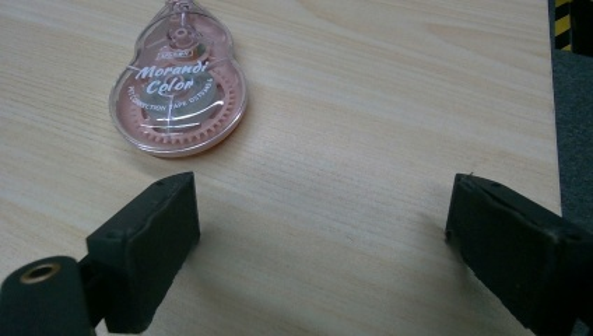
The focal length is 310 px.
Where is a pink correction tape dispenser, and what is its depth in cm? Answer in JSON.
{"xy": [178, 101], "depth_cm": 10.9}
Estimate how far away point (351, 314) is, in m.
0.091
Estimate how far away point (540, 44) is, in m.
0.147
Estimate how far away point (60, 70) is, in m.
0.137
